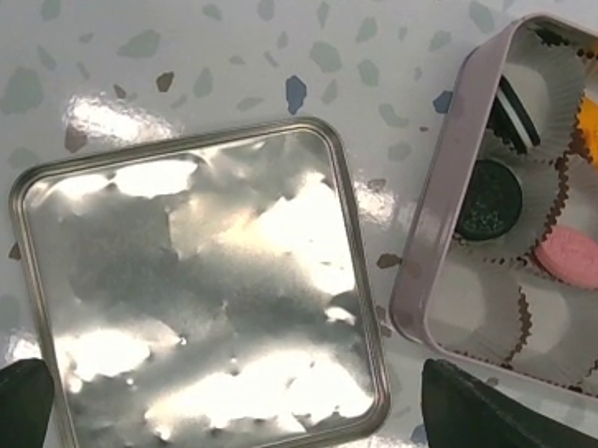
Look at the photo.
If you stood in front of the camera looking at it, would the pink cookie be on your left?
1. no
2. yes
2
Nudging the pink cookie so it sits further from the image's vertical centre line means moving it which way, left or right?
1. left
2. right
2
